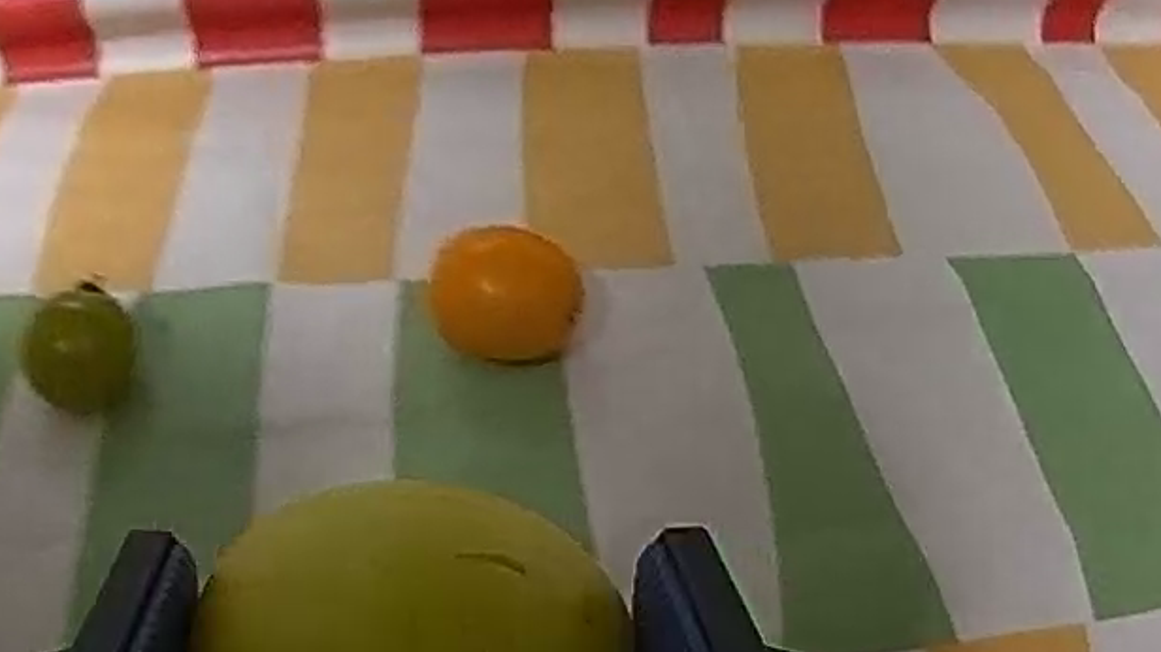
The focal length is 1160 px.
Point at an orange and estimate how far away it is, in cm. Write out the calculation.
Pixel: (507, 294)
Opposite edges: (426, 293), (581, 293)
Apparent size = 581 − 426 = 155 px
Actual size ≈ 3.5 cm
Distance = focal length × actual size ÷ apparent size = 1160 × 3.5 ÷ 155 = 26.2 cm
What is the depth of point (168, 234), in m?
0.318
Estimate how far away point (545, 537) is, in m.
0.113
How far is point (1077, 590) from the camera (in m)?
0.207
